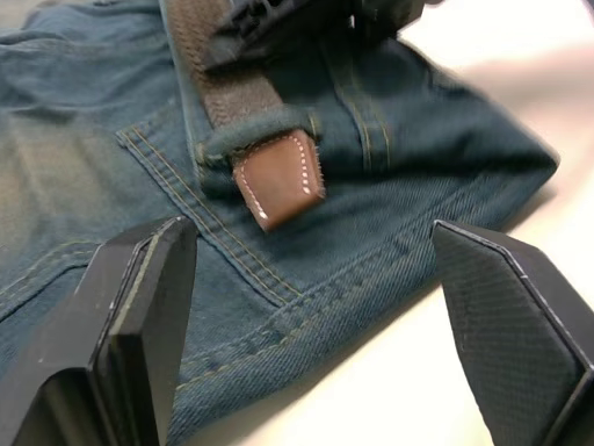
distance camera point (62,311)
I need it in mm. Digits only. 62
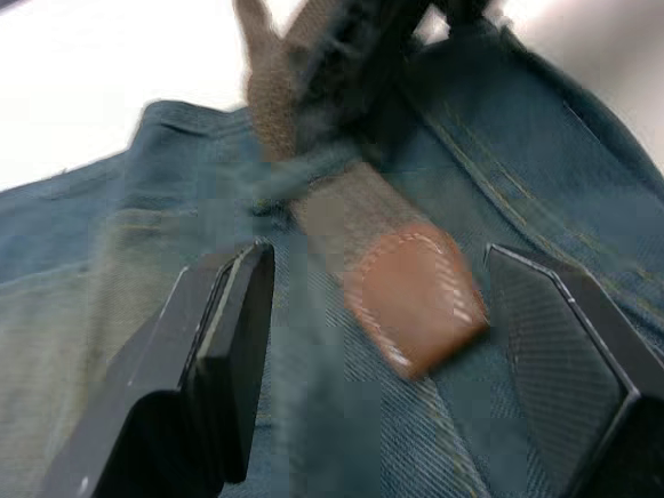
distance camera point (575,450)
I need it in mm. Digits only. 64
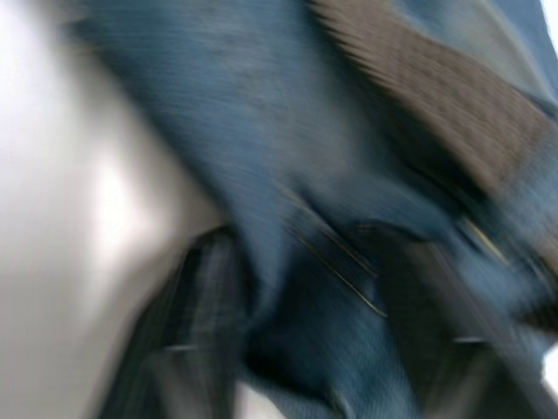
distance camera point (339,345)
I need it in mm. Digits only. 90
